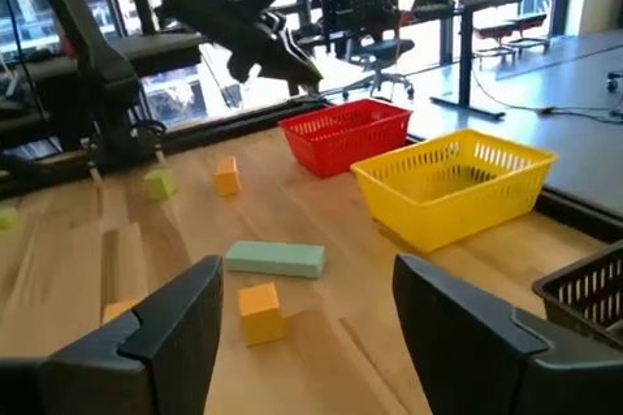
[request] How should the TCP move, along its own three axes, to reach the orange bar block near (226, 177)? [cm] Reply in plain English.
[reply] It's 7.0 cm left, 10.4 cm down and 41.3 cm forward in the gripper's frame.
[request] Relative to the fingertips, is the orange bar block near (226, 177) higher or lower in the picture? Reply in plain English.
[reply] In the picture, the orange bar block near (226, 177) appears higher than the fingertips.
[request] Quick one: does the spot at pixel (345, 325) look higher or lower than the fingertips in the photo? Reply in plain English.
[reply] The spot at pixel (345, 325) is lower in the photo.
